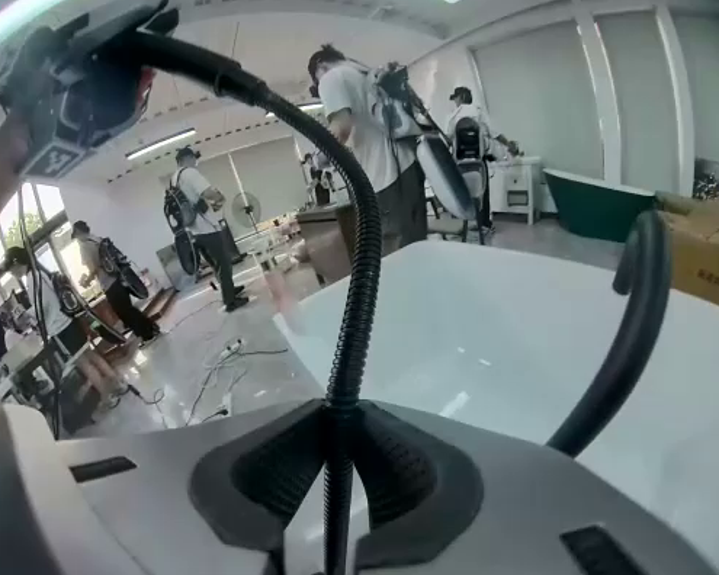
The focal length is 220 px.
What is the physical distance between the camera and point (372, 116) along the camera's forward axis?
86.5cm

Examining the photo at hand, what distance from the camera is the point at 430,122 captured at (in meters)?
0.957

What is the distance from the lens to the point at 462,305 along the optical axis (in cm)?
85.4

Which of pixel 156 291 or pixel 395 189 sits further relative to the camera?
pixel 156 291

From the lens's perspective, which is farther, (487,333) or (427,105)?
(427,105)

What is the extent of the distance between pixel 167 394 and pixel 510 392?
2.115m

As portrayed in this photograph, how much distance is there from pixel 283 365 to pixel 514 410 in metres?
1.229

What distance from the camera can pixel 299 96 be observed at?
10.568 ft

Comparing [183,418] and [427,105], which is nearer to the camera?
[183,418]

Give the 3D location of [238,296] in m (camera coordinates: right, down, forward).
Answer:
(-1.473, 0.111, 2.457)

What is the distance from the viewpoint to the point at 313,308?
2.379 ft

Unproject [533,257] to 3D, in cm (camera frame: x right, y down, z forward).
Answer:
(56.0, -9.7, 61.5)

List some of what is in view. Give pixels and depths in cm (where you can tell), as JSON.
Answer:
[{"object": "ribbed hose", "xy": [360, 264]}, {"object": "bathtub", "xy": [497, 320], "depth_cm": 74.5}, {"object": "spout", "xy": [619, 341]}]

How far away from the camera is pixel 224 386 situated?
1.205 meters

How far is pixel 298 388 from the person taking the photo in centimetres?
110.6

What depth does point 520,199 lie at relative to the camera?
235.7 centimetres

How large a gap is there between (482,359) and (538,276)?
385mm

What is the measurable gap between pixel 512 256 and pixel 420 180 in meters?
0.612
